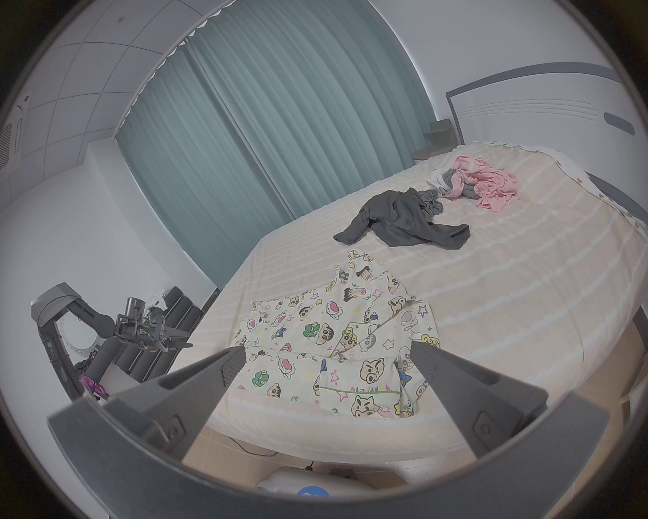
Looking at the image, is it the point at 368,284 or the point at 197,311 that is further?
the point at 197,311

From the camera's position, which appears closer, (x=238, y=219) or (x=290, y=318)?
(x=290, y=318)

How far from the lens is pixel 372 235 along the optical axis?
660 mm

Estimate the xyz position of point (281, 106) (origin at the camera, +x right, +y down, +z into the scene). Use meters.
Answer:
(-0.372, -1.347, 1.203)

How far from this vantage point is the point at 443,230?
444 millimetres

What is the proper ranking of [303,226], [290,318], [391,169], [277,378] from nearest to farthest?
[277,378] → [290,318] → [303,226] → [391,169]

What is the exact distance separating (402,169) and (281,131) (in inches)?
46.54

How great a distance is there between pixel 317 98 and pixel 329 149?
1.558 ft

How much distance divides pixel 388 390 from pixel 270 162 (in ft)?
5.869

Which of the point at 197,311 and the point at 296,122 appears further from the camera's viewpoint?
the point at 197,311

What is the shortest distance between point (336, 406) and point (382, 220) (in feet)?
1.780

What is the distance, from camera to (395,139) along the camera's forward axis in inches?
52.79

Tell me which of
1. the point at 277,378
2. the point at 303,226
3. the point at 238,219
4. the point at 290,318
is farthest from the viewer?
the point at 238,219

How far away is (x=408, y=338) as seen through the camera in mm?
284

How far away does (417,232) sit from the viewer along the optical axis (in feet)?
1.502

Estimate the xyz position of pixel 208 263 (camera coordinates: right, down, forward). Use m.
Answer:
(-1.582, 0.047, 2.141)

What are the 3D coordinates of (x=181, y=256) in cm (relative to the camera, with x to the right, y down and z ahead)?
(-193.4, -4.1, 196.4)

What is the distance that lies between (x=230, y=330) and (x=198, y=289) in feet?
6.748

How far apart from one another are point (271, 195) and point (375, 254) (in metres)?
1.446

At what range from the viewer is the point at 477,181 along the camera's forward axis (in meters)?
0.459

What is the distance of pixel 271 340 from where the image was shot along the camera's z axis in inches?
18.41

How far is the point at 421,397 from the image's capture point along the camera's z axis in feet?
0.667

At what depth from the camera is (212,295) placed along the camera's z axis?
7.495 feet
